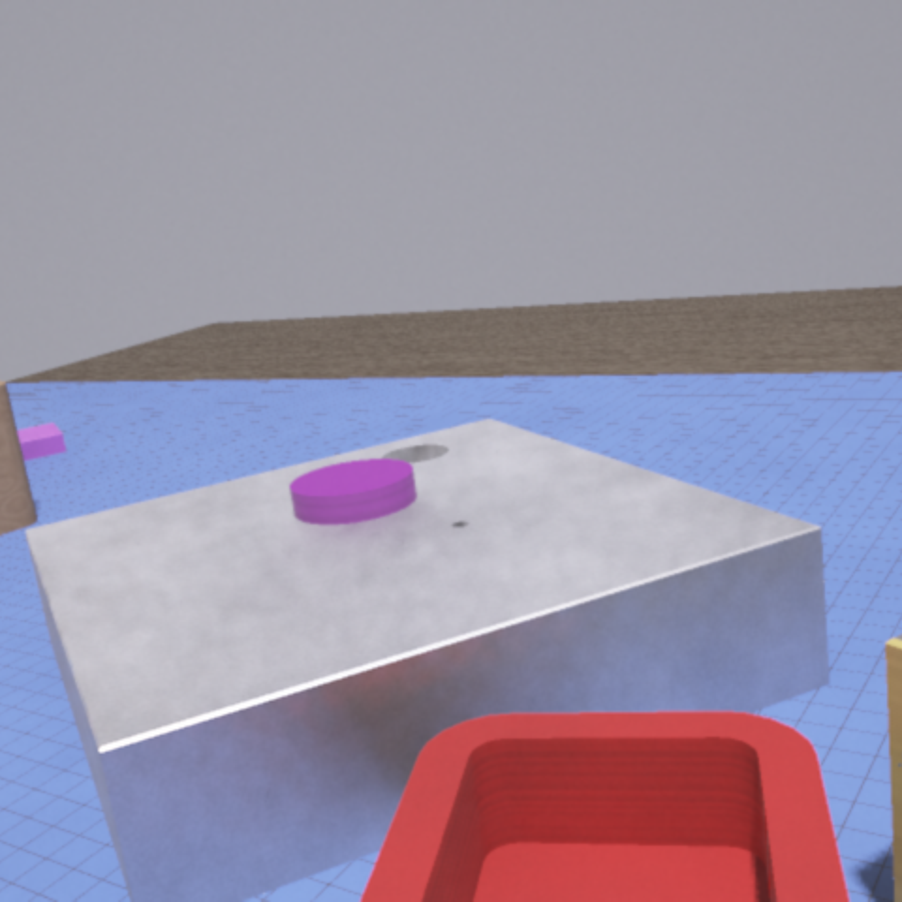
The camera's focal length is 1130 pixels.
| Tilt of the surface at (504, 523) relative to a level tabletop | 0° |
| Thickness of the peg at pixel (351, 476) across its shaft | 34 mm |
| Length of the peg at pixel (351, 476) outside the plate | 8 mm |
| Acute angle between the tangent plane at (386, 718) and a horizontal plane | 90° |
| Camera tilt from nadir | 75° |
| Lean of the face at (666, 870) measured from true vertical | 90° |
